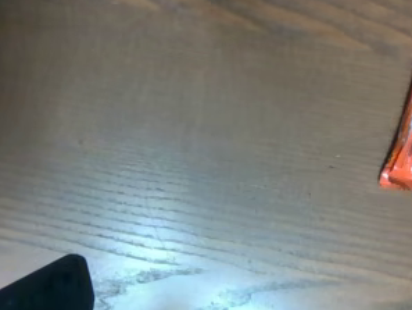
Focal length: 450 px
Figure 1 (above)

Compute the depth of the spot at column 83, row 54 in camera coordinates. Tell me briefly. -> Estimated at 33.3 cm.
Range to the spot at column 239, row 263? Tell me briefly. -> 35.1 cm or so.
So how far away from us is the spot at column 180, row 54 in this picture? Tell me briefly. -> 33.2 cm, roughly.
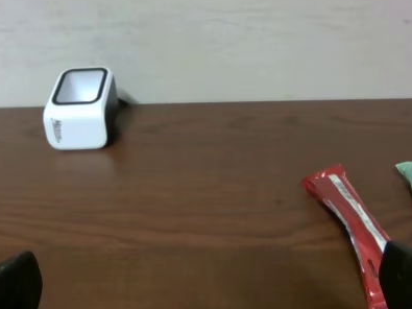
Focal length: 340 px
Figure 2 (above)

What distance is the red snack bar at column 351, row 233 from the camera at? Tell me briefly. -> About 30.4 cm.
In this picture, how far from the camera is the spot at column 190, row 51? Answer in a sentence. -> The camera is 57.1 cm from the spot at column 190, row 51.
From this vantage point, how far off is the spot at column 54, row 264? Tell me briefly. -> Approximately 31.5 cm.
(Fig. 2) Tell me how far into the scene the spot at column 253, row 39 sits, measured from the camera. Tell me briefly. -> Somewhere near 55.7 cm.
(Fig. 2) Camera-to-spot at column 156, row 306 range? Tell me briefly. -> Roughly 27.3 cm.
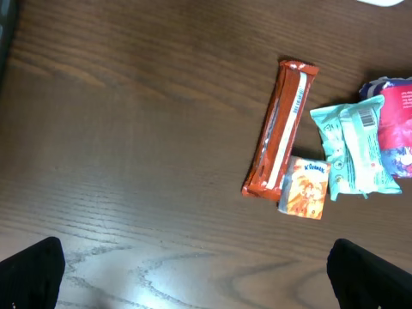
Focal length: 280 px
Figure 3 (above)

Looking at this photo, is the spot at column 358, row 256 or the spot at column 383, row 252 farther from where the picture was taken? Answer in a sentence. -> The spot at column 383, row 252 is the more distant one.
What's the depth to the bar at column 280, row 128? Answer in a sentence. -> I'd say 35.0 cm.
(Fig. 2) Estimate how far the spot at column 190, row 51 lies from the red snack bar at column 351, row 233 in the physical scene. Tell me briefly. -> About 39.4 cm, straight-line.
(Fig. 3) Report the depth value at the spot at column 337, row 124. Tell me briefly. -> 35.9 cm, roughly.
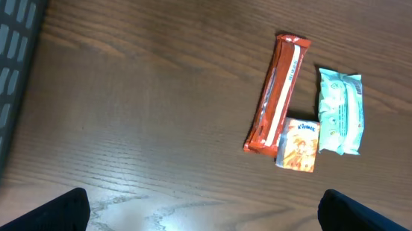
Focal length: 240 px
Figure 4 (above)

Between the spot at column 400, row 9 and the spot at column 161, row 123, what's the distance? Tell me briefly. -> About 44.0 cm apart.
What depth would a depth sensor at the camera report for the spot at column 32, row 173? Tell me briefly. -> 30.2 cm.
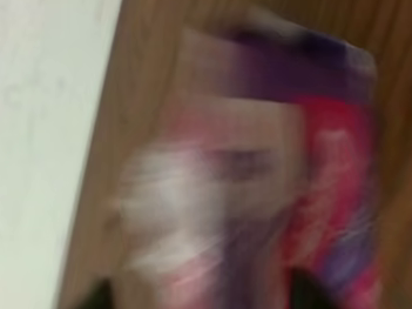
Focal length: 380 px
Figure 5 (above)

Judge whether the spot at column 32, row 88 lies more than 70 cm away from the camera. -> No.
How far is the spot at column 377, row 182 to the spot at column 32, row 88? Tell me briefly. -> Straight line: 30.6 cm.
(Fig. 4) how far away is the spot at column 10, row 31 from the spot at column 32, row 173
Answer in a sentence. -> They're about 17.6 cm apart.
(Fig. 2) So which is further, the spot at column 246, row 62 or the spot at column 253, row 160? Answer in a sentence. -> The spot at column 246, row 62 is deeper.
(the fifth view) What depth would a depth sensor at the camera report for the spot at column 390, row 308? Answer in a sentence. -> The camera is 19.8 cm from the spot at column 390, row 308.
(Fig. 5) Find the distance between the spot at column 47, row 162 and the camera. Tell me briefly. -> Depth: 39.3 cm.
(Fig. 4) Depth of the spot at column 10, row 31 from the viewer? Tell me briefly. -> Somewhere near 23.1 cm.
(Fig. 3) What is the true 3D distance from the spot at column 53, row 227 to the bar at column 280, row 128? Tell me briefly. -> Just about 29.3 cm.
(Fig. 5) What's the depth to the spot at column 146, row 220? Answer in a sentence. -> I'd say 34.5 cm.
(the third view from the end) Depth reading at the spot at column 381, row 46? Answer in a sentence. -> I'd estimate 40.0 cm.
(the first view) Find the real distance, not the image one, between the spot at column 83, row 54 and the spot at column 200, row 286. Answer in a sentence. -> I'd say 18.8 cm.
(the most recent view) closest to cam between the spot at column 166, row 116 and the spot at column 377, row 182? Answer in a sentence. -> The spot at column 377, row 182 is the nearer one.
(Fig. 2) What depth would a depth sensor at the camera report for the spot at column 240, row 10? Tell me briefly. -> Approximately 53.4 cm.
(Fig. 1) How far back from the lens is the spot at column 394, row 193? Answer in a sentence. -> That's 34.3 cm.
